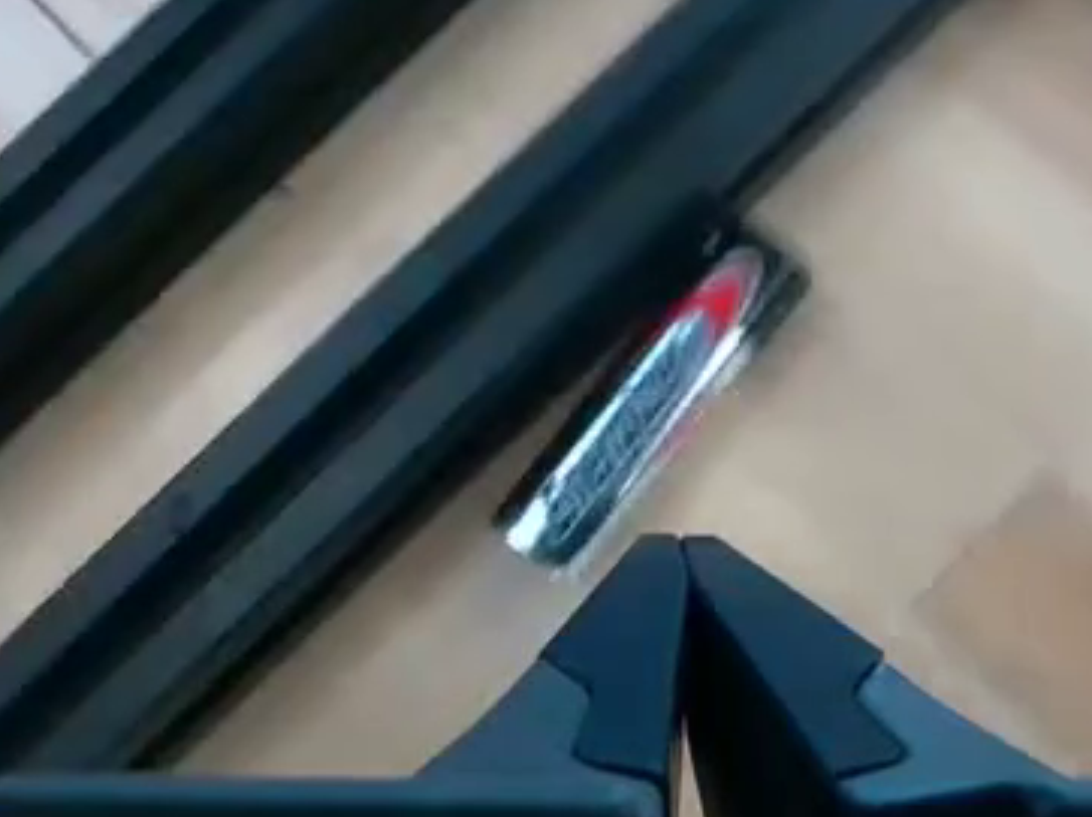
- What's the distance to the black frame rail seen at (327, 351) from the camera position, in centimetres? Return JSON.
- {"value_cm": 11.8}
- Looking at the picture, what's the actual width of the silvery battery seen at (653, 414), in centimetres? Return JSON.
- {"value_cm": 1.2}
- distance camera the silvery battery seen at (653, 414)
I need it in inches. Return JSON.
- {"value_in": 4.7}
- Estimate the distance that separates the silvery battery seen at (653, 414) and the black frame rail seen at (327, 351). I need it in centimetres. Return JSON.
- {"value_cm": 4.0}
